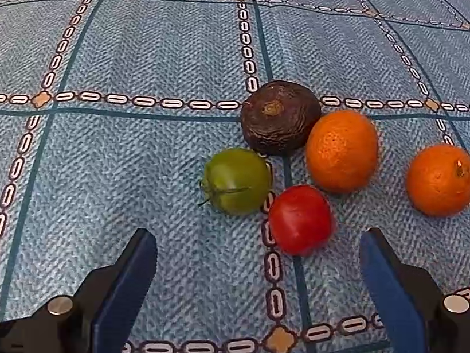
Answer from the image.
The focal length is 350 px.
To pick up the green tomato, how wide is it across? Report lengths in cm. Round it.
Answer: 3 cm
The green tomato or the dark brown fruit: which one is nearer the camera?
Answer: the green tomato
